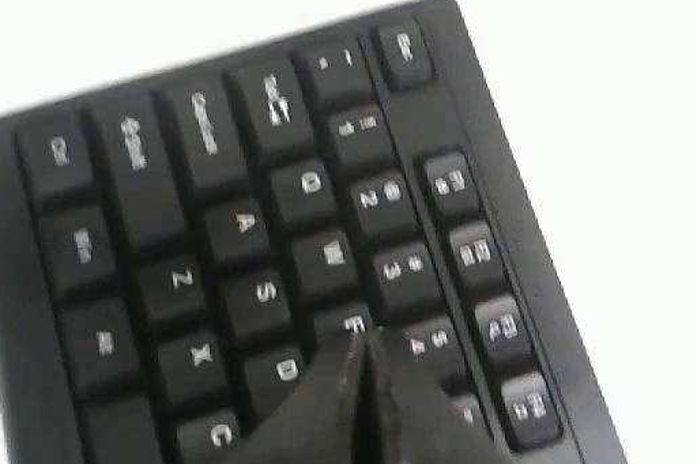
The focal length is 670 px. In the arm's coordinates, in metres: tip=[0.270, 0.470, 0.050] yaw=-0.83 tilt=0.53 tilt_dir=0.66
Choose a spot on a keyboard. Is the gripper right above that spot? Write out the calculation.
Keyboard: pixel (192, 222)
Where the gripper would land: (346, 389)
Error right in the picture ≈ -0.040 m
Error up in the picture ≈ 0.042 m
Picture right, in the arm's axes = (cos(yaw), sin(yaw)) = (cos(-0.83), sin(-0.83)) = (0.675, -0.738)
Picture up, in the arm's axes = (-sin(yaw), cos(yaw)) = (0.738, 0.675)
Move = error right × picture right + error up × picture up = -0.040 × (0.675, -0.738) + 0.042 × (0.738, 0.675) = (0.004, 0.058) m
New position = tip + move = (0.270, 0.470) + (0.004, 0.058) = (0.274, 0.528) m
Length of the move = √(0.004² + 0.058²) = 0.058 m
Lined up (within 0.02 m)? 0.058 ≥ 0.02, so no
